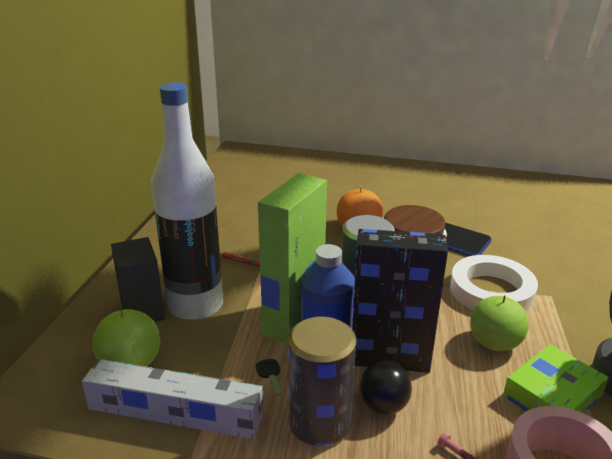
If I'm looking through this camera, how far away is the bottle at (327,287)? A rough figure will do.
Answer:
698 millimetres.
Give the 3D distance separating the bottle at (327,287) and the point at (56,132). A rough figure will do.
Answer:
445 millimetres.
From where the camera is, is the box at (555,382) the more distant one compared to the can at (320,380)?
Answer:
Yes.
Is the point at (571,418) in front of the point at (597,303), as seen from the camera?
Answer:
Yes.
I'm trying to tell which is farther from the camera, the point at (56,132) or the point at (568,395).
Answer:
The point at (56,132).
